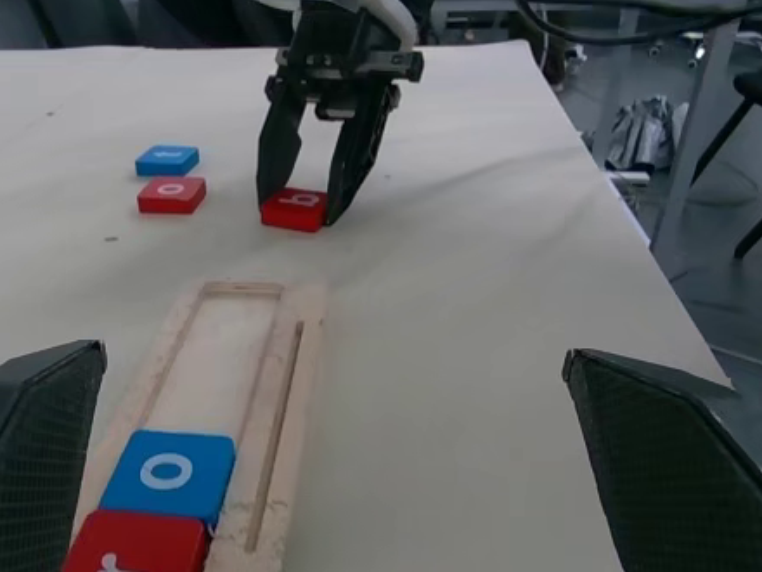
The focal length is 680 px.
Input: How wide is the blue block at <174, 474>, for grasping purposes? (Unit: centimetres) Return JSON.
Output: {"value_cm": 3.3}
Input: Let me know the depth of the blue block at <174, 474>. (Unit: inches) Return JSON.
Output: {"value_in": 7.5}
